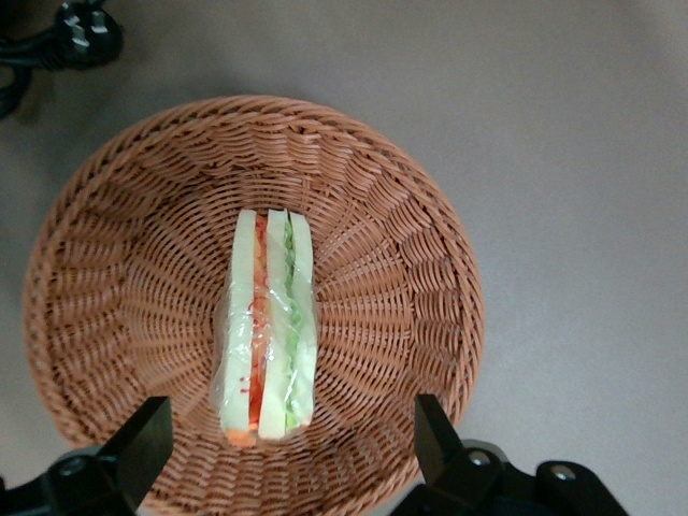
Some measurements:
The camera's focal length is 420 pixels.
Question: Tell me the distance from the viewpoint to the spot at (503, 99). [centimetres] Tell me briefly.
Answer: Its depth is about 30.4 centimeters.

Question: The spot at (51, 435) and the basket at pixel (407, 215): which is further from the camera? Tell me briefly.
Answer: I think the spot at (51, 435).

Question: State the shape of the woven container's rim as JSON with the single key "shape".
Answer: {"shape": "round"}

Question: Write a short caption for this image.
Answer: Wrapped sandwich in a wicker basket

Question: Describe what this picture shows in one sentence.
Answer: A sandwich in clear wrapping lies in a round, reddish-brown woven basket on a plain grey surface, with two black gripper fingers at the bottom of the view and a black object in the top left corner.

